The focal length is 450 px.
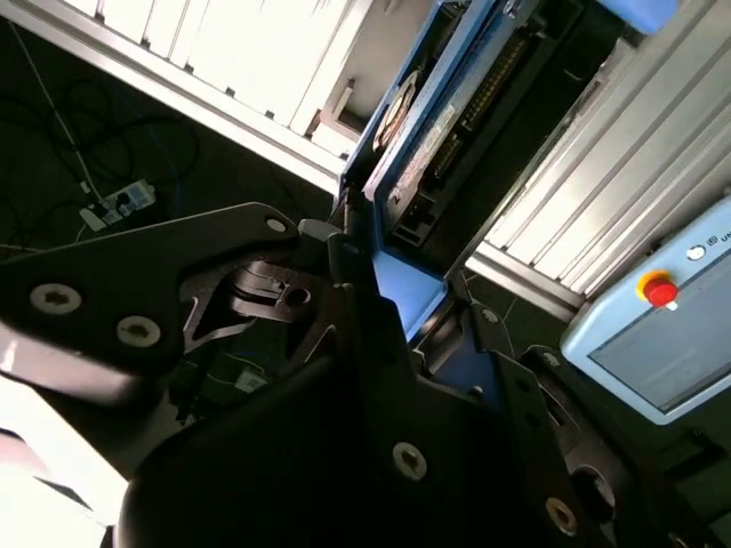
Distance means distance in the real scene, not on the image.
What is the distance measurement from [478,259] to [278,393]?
0.450 metres

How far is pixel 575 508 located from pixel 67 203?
1.563 meters

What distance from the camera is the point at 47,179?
128.6cm

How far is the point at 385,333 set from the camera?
88 millimetres

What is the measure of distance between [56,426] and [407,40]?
395 millimetres

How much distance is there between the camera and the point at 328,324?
3.76 inches

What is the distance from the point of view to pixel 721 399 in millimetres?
1778

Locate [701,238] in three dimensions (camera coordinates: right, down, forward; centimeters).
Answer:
(33.7, -3.3, 44.5)

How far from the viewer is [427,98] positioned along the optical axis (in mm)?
141

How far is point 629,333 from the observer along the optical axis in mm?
509

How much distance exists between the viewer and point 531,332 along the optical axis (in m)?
1.653

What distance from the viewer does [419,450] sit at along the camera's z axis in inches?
2.71

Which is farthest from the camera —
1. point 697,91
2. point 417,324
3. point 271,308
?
point 697,91

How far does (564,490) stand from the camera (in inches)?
2.94

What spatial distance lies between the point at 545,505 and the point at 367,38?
1.288ft

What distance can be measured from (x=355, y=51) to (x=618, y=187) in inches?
11.59

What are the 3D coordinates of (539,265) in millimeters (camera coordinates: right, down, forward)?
(196, -7, 502)

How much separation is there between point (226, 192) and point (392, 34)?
1034 millimetres

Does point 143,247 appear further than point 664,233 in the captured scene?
No

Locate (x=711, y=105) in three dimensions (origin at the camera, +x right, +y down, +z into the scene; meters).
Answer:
(0.324, -0.155, 0.418)

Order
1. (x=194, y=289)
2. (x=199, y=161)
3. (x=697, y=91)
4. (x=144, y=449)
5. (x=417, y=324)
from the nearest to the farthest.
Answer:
(x=144, y=449)
(x=194, y=289)
(x=417, y=324)
(x=697, y=91)
(x=199, y=161)

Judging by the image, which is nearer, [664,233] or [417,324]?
[417,324]

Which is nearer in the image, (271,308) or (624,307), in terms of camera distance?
(271,308)
